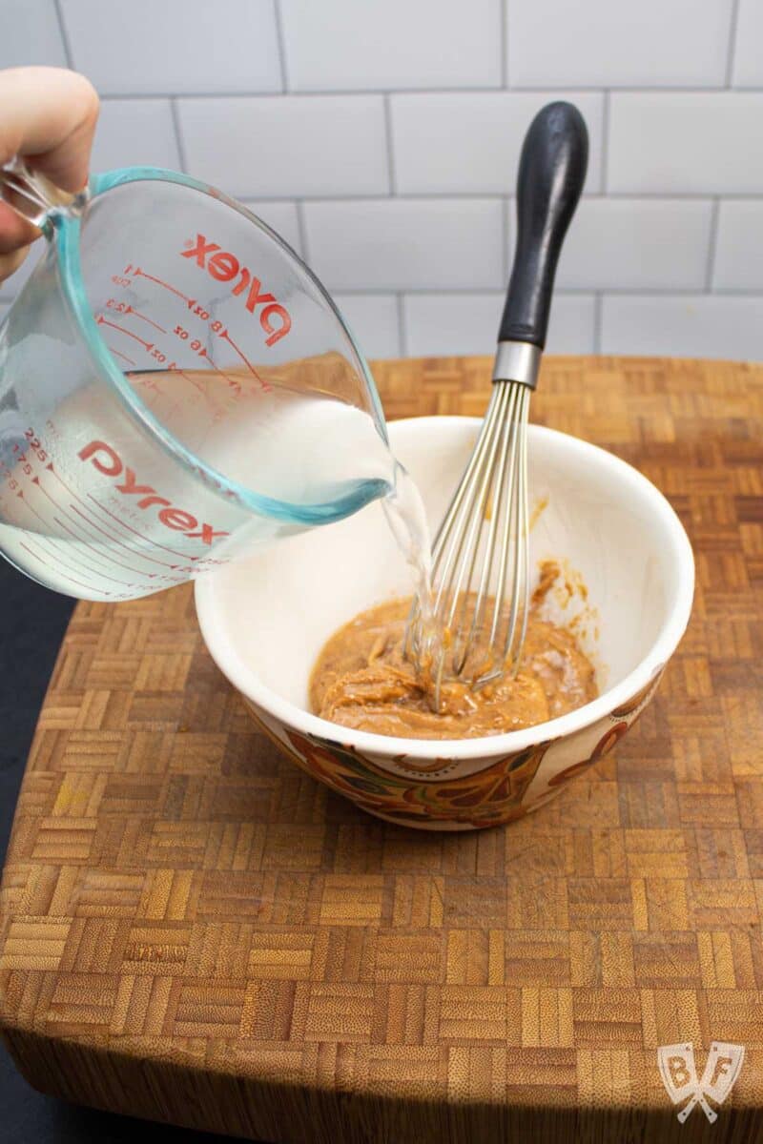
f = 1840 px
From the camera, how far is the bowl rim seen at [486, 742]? 60.4 cm
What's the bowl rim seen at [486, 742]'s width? 15.3 cm
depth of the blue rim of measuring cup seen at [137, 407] 51.9 cm
